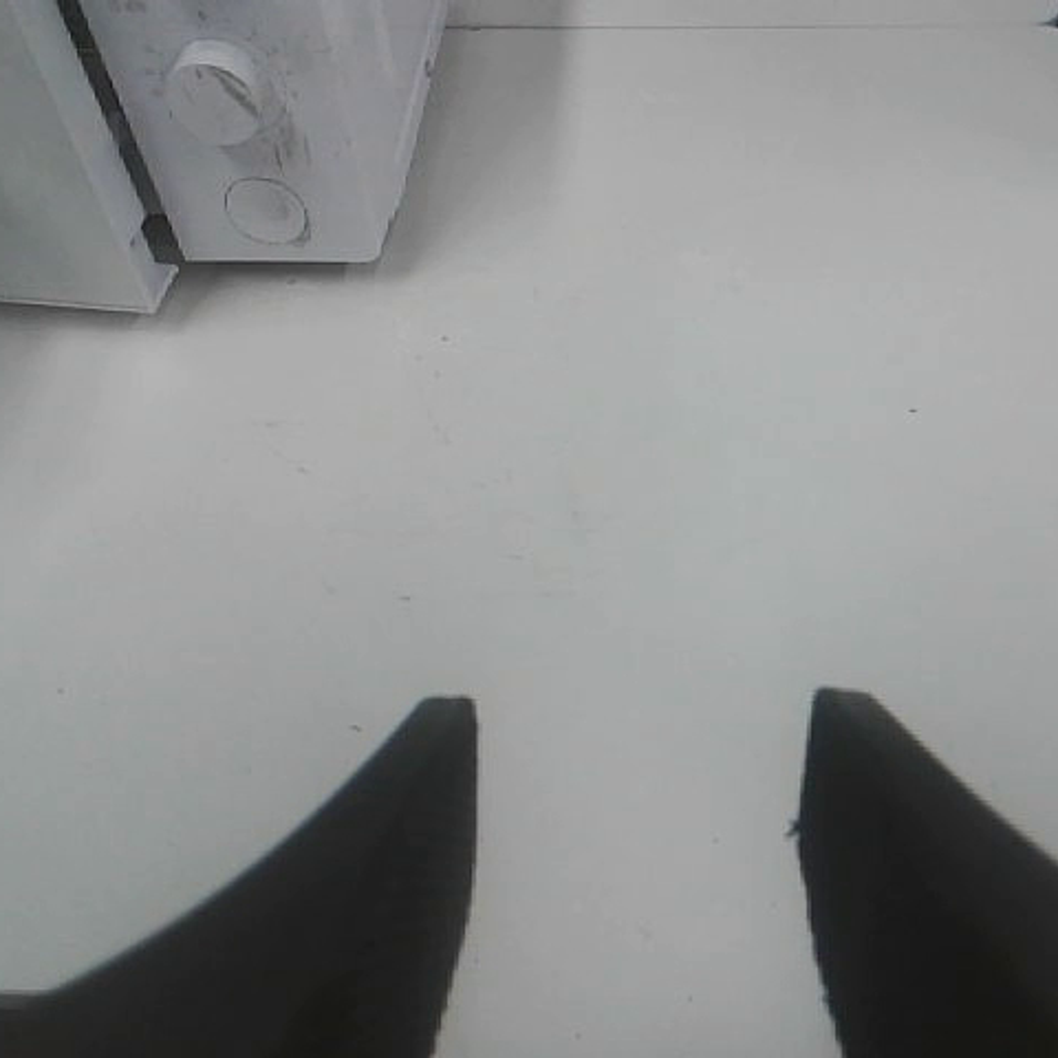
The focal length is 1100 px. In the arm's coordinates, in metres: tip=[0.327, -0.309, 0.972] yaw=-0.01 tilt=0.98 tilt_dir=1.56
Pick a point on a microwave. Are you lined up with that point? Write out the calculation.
Microwave: at (265, 111)
Going straight down, the gripper lands: below the picture
Error right in the picture ≈ -0.144 m
Error up in the picture ≈ 0.343 m
Picture right, in the arm's axes = (cos(yaw), sin(yaw)) = (cos(-0.01), sin(-0.01)) = (1.000, -0.010)
Picture up, in the arm's axes = (-sin(yaw), cos(yaw)) = (0.010, 1.000)
Move = error right · picture right + error up · picture up = -0.144 · (1.000, -0.010) + 0.343 · (0.010, 1.000) = (-0.141, 0.344) m
New position = tip + move = (0.327, -0.309) + (-0.141, 0.344) = (0.186, 0.035) m
Length of the move = √((-0.141)² + 0.344²) = 0.372 m
Lined up (within 0.02 m)? 0.372 ≥ 0.02, so no
